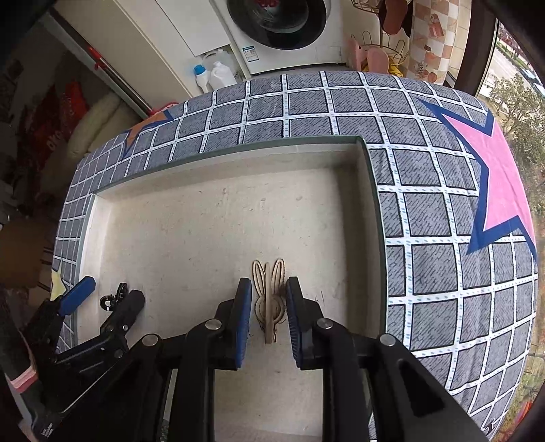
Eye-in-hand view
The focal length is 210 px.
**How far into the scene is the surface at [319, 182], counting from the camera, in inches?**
I'd say 5.7 inches.

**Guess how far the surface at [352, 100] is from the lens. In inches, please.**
Its depth is about 6.2 inches.

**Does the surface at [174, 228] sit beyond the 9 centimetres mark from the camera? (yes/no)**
Yes

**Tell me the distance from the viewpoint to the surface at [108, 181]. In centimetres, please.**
Somewhere near 24.1 centimetres.

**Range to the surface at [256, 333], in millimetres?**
Around 126 millimetres.

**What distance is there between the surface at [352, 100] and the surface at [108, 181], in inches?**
My estimate is 13.0 inches.

